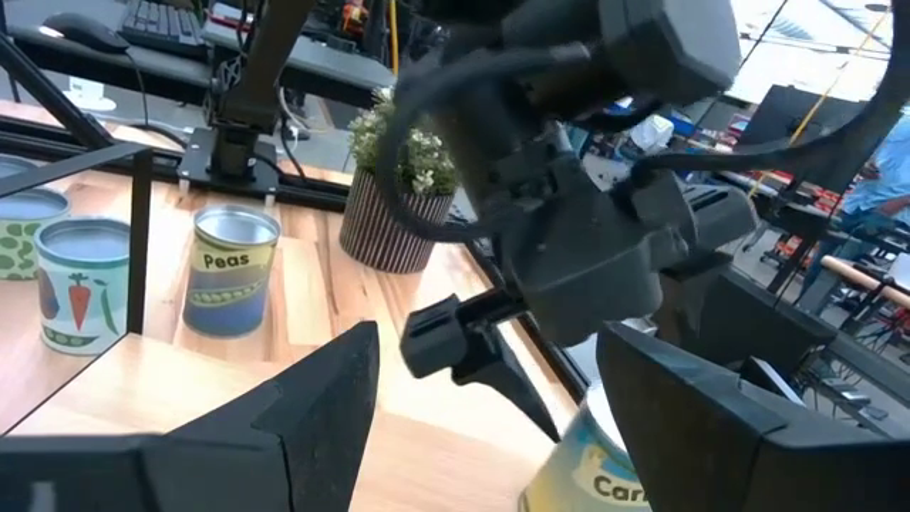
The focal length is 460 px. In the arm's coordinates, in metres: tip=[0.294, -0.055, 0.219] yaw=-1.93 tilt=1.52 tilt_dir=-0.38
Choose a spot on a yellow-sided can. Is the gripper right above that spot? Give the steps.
Yellow-sided can: pixel (590, 462)
Spot straight below the gripper: below the picture
Gap right in the picture: about 0.112 m
Gap up in the picture: about 0.097 m
Picture right, in the arm's axes = (cos(yaw), sin(yaw)) = (cos(-1.93), sin(-1.93)) = (-0.352, -0.936)
Picture up, in the arm's axes = (-sin(yaw), cos(yaw)) = (0.936, -0.352)
Move = gap right * picture right + gap up * picture up = 0.112 * (-0.352, -0.936) + 0.097 * (0.936, -0.352) = (0.051, -0.139) m
New position = tip + move = (0.294, -0.055) + (0.051, -0.139) = (0.345, -0.194) m
Distance to move = sqrt(0.051^2 + (-0.139)^2) = 0.148 m
Lined up (within 0.02 m)? 0.148 >= 0.02, so no
